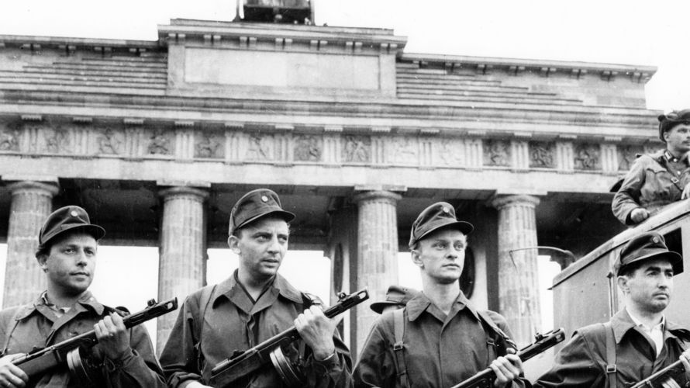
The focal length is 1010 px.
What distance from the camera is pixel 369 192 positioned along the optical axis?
3412cm

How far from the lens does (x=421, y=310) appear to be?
6566mm

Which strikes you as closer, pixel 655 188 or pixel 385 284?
pixel 655 188

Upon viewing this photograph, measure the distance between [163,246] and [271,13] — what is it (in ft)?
33.1

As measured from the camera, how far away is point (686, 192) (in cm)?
889

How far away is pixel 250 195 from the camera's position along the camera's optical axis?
682 centimetres

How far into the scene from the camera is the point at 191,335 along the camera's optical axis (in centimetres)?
652

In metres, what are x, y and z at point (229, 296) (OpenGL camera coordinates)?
(-0.75, -0.67, -6.57)

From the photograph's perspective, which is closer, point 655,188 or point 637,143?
point 655,188

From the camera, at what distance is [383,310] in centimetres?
1320

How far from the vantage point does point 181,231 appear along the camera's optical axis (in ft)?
108

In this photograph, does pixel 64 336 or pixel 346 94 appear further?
pixel 346 94

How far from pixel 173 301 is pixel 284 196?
1182 inches

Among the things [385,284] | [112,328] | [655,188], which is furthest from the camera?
[385,284]

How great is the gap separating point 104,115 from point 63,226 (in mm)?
27187

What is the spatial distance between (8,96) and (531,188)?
17.8m

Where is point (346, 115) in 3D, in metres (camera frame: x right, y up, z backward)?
(0.07, 2.67, -34.28)

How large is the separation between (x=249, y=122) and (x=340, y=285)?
7.56 meters

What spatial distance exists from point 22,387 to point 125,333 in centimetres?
78

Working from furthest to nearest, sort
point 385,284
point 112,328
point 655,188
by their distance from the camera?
point 385,284
point 655,188
point 112,328

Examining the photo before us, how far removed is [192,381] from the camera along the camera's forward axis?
6137mm

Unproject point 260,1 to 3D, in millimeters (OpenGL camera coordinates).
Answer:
(-3162, 7147, -37656)

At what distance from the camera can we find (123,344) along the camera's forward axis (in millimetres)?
6133
